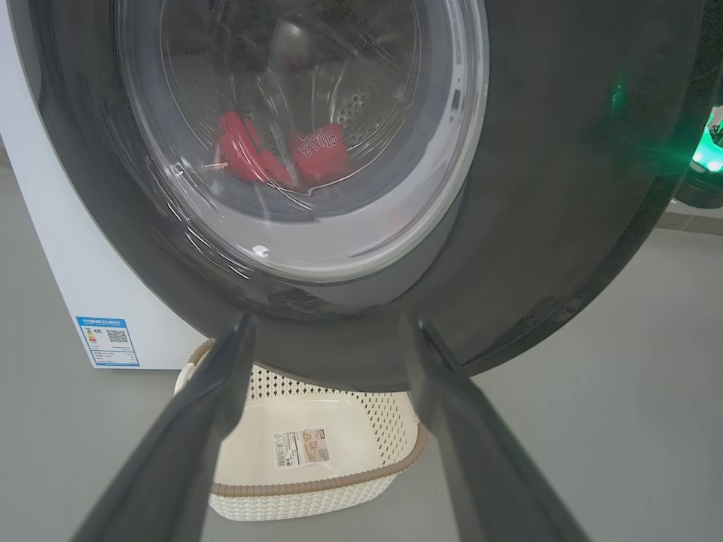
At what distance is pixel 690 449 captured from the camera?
72.6cm

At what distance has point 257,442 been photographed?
510 millimetres

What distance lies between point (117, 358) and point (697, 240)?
2.103 meters

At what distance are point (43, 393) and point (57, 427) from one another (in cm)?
6.7

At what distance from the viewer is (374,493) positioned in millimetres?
438

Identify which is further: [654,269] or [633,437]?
[654,269]

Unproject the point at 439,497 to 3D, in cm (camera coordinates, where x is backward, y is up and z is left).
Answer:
(-51.2, -32.1, -11.1)

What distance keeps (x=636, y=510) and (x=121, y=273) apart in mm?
854

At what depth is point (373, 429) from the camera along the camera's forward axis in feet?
1.896

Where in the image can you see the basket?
[314, 482]

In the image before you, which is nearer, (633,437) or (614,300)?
(633,437)

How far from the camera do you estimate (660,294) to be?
1.219 metres

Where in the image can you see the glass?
[314,155]

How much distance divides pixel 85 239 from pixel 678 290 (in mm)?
1624

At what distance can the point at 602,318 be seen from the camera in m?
1.028

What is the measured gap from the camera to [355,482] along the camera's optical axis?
377 mm

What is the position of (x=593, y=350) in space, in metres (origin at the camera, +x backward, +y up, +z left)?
(-0.903, -0.190, -0.549)

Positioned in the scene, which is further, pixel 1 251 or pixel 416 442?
pixel 1 251

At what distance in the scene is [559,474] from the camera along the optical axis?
594 millimetres
